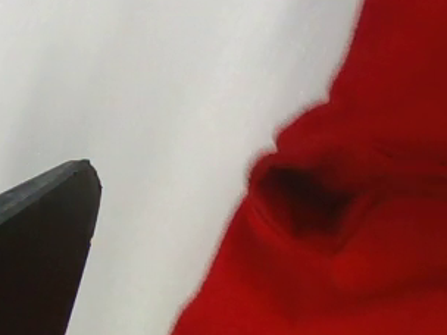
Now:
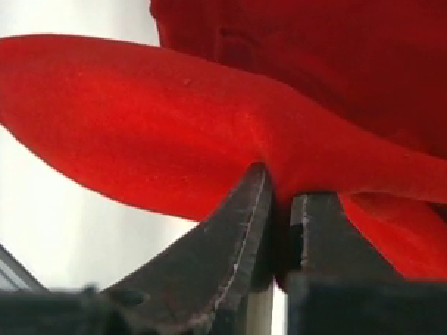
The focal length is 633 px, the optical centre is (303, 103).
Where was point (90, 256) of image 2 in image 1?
out of view
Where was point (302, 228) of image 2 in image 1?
on the gripper
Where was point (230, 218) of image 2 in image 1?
on the gripper
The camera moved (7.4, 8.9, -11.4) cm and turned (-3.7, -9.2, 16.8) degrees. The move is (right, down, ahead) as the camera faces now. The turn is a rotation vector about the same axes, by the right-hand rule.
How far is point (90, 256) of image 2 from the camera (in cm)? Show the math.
Match in image 1: out of view, so can't triangulate
Estimated depth ≈ 53.1 cm
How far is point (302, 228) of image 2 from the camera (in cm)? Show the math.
Match in image 1: it moves with the camera, so can't triangulate
Estimated depth ≈ 10.0 cm
